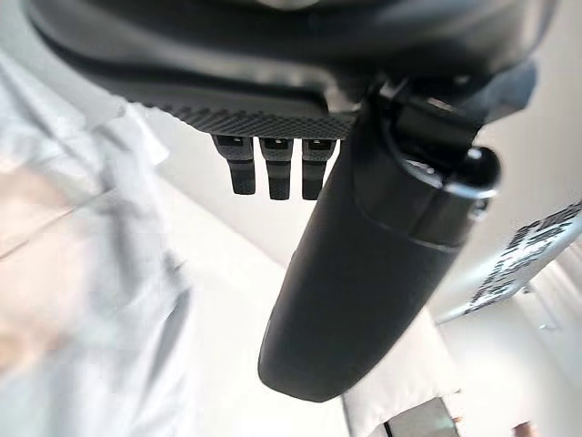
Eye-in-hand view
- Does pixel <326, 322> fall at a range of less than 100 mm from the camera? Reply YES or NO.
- YES
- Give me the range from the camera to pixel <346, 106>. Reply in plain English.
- By my estimate, pixel <346, 106> is 59 mm from the camera.
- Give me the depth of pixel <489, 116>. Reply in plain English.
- Pixel <489, 116> appears at a camera distance of 53 mm.
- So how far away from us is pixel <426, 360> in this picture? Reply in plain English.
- The picture puts pixel <426, 360> at a depth of 862 mm.
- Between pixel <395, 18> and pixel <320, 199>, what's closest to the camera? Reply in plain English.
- In the comparison between pixel <395, 18> and pixel <320, 199>, the closer to the camera is pixel <395, 18>.
